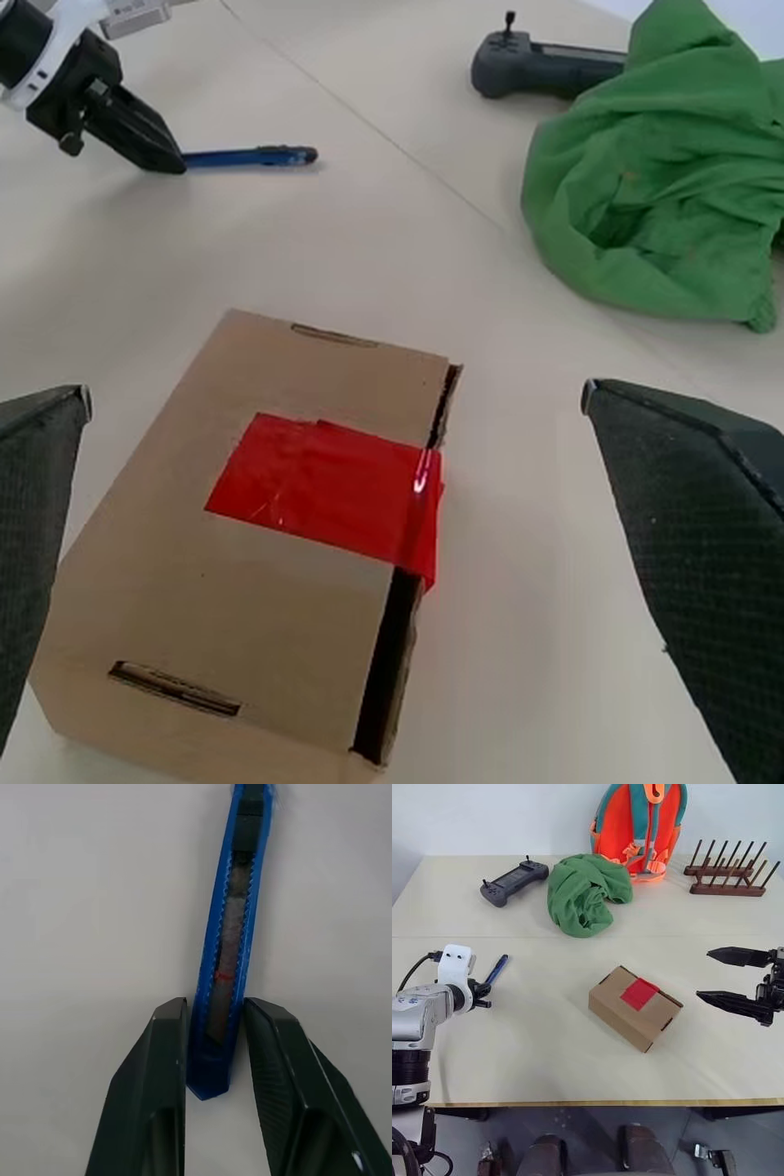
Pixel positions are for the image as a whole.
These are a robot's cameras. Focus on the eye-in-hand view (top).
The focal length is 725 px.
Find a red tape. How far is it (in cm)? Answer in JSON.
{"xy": [330, 479], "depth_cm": 23.0}
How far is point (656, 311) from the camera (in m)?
0.377
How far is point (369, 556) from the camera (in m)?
0.209
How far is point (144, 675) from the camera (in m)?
0.181
